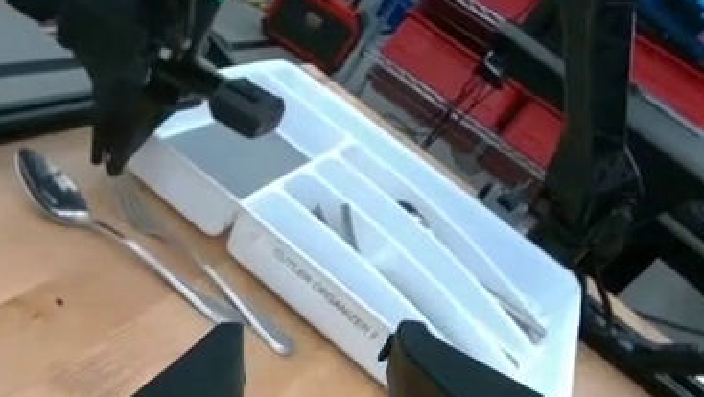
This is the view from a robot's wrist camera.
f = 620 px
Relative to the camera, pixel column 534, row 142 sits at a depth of two hundred forty-five centimetres.
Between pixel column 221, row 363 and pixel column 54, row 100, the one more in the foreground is pixel column 221, row 363.
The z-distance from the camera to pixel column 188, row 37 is thirty-seven centimetres.
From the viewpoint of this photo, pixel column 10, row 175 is thirty-eight centimetres away.
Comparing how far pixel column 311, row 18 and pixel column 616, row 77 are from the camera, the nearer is pixel column 616, row 77.
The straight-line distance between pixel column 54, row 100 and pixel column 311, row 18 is three hundred fifteen centimetres.
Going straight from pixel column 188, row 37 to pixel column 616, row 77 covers thirty-six centimetres.
